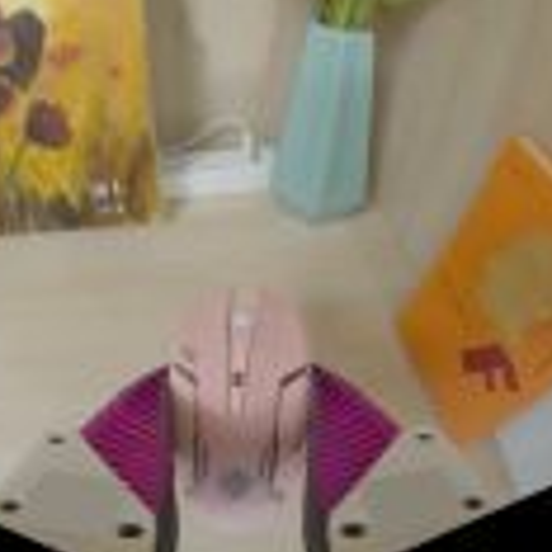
Range to the orange card at pixel <516, 285>?
[1] 9 in
[2] 5 in
Answer: [1] 9 in
Which object, the light wooden table at pixel <35, 323> or the spot at <370, 176>, has more distance to the camera?
[1] the spot at <370, 176>
[2] the light wooden table at pixel <35, 323>
Answer: [1] the spot at <370, 176>
how far the orange card at pixel <516, 285> from the light wooden table at pixel <35, 323>
[1] 10 in
[2] 14 in
Answer: [2] 14 in
the spot at <30, 351> vs the spot at <342, 191>, which is further away
[1] the spot at <342, 191>
[2] the spot at <30, 351>
Answer: [1] the spot at <342, 191>
Does the spot at <106, 172> fall at a range of less than 28 in from the camera?
[1] No
[2] Yes
Answer: [2] Yes
Report the depth value at the blue vase at pixel <323, 120>.
[1] 12 in
[2] 8 in
Answer: [1] 12 in
